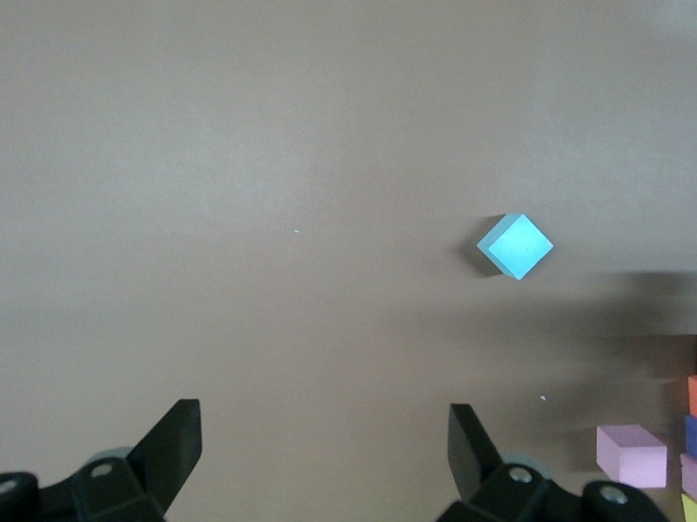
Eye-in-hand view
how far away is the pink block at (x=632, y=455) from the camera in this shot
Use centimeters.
56.6cm

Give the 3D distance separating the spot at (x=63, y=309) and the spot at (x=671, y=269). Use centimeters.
87.7cm

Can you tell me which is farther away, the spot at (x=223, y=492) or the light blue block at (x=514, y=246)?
the spot at (x=223, y=492)

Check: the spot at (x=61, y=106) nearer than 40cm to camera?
nope

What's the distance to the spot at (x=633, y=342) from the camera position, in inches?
23.9in

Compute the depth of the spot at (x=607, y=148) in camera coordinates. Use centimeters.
57.2cm

